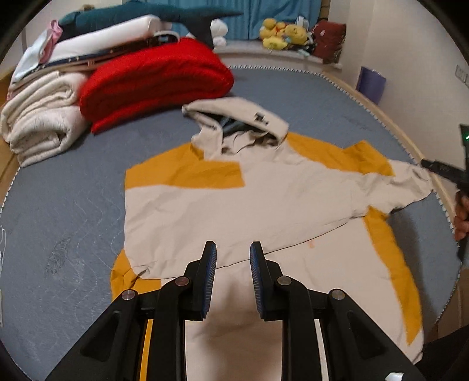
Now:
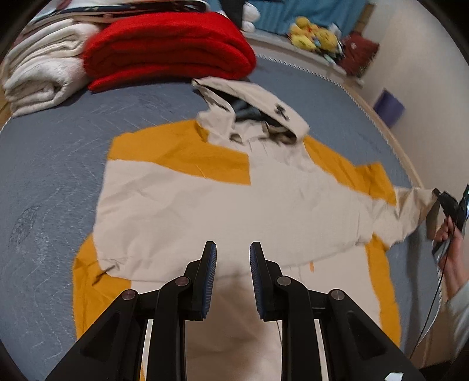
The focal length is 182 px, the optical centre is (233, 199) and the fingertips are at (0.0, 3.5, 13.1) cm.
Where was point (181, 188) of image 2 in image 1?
[189, 200]
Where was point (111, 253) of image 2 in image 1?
[142, 260]
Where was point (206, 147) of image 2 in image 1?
[203, 164]
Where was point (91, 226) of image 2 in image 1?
[121, 244]
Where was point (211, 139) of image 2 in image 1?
[206, 156]
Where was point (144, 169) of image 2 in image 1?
[157, 191]
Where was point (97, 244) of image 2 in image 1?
[129, 255]
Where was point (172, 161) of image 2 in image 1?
[177, 180]
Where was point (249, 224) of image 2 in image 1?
[249, 219]
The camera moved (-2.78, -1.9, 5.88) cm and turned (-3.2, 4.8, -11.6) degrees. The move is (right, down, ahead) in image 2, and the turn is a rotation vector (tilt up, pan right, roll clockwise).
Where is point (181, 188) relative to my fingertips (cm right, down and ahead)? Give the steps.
Match in image 1: (189, 200)
Lens distortion: small
Without the rotation = (189, 200) rotated by (3.2, -4.8, 11.6) degrees = (174, 179)
Parallax in y = 179 - 188 = -9 px, too small to triangulate
Depth by eye ≈ 26.7 cm
Right of the camera ≈ -7.9 cm
Down from the camera ≈ -1.7 cm
From the fingertips = (right, down, depth) - fingertips = (-7.9, -1.7, 26.7) - (0.0, 3.5, 13.1) = (-7.9, -5.2, 13.6) cm
Between the fingers? no
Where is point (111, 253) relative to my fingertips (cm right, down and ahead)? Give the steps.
Match in image 1: (142, 260)
Lens distortion: too large to triangulate
Depth by eye ≈ 19.3 cm
Right of the camera ≈ -16.1 cm
Down from the camera ≈ 7.2 cm
From the fingertips = (right, down, depth) - fingertips = (-16.1, 7.2, 19.3) - (0.0, 3.5, 13.1) = (-16.1, 3.7, 6.2) cm
Between the fingers? no
